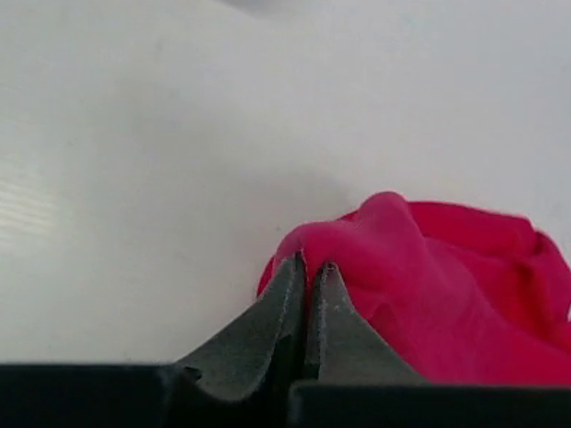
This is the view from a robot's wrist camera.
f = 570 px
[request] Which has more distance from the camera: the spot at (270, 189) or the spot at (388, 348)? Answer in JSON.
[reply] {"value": "spot at (270, 189)"}
